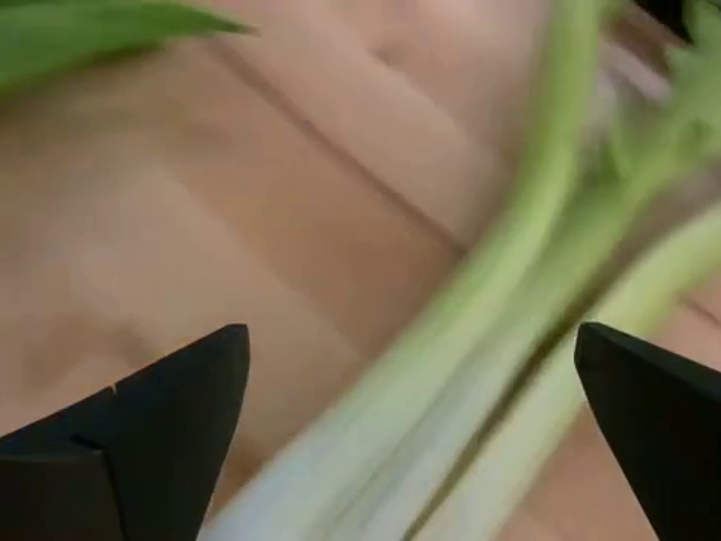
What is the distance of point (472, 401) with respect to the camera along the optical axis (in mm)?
141

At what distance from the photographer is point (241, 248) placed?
0.546 feet

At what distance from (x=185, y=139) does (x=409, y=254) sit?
9.0 cm

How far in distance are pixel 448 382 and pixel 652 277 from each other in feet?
0.249

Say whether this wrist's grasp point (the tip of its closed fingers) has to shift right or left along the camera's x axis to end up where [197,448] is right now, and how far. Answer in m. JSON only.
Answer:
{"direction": "left", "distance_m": 0.042}

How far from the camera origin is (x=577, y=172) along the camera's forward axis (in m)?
0.170

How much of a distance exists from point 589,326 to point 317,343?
0.084 metres

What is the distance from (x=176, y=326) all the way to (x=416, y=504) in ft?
0.297

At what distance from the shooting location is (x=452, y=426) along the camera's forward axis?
13.8 centimetres

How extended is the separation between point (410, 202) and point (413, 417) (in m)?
0.075

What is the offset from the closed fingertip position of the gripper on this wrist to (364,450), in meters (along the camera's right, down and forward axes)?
(-0.014, 0.029, 0.022)

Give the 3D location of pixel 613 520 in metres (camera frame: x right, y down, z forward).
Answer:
(0.077, 0.076, 0.142)

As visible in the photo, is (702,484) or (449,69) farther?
(449,69)

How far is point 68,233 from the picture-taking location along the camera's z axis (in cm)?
16.4

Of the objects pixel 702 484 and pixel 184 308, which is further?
pixel 184 308

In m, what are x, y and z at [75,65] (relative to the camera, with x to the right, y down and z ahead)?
(-0.105, -0.076, 0.183)

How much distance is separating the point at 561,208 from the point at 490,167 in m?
0.030

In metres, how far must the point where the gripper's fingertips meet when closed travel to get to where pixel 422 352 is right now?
0.030

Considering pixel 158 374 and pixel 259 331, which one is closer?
pixel 158 374

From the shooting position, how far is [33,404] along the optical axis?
0.483 ft

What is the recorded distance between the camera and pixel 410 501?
13.2 centimetres

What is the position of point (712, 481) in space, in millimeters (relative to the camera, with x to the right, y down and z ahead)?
(52, 31, 68)

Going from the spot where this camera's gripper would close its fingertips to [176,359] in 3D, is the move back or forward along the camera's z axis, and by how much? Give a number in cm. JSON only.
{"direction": "back", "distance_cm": 2.3}

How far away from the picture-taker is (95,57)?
0.603ft

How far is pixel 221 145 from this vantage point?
0.177 m
